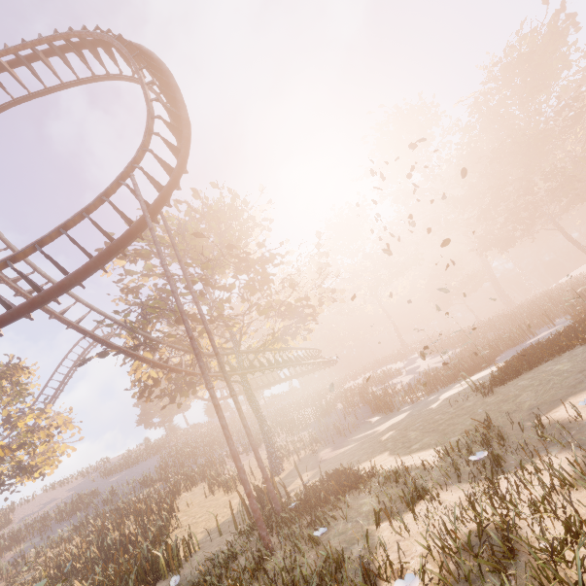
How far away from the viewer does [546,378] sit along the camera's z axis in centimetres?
876

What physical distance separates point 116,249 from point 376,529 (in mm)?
10931

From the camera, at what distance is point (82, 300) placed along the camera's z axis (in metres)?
18.0

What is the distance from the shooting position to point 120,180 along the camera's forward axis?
35.5ft

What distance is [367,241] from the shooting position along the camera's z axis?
179 feet

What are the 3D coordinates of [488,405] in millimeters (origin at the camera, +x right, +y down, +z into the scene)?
(5981, 3456, 9363)

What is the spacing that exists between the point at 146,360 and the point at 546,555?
17954mm

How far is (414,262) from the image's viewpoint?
48465 mm

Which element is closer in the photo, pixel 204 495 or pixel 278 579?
pixel 278 579

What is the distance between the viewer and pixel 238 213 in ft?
74.6

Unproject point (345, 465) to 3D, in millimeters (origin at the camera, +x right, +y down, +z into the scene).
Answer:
(2108, 6936, 12353)

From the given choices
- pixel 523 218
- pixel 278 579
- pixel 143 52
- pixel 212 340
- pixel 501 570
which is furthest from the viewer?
pixel 523 218

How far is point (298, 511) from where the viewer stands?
24.7 feet

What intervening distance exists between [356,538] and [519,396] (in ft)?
21.1

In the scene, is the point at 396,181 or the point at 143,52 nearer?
the point at 143,52

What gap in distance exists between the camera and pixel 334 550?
194 inches

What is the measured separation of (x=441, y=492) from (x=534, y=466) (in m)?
1.75

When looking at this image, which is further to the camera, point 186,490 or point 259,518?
point 186,490

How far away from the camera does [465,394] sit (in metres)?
12.9

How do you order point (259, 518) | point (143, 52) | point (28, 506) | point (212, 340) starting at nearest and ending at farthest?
point (259, 518), point (212, 340), point (143, 52), point (28, 506)

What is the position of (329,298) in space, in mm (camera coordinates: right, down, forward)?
(2589, 422, 21635)

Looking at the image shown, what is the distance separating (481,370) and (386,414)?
6671 millimetres

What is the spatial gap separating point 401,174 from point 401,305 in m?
30.9
